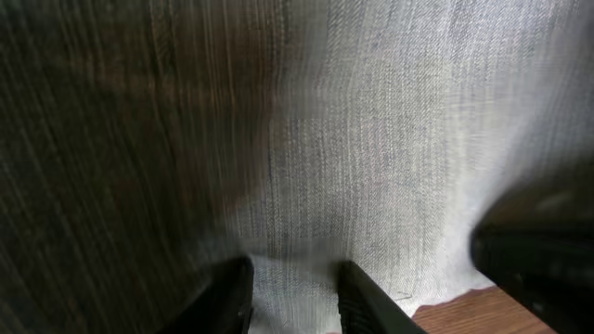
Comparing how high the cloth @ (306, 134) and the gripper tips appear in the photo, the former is higher.
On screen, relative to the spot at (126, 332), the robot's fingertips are higher.
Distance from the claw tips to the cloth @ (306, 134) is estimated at 2 inches.
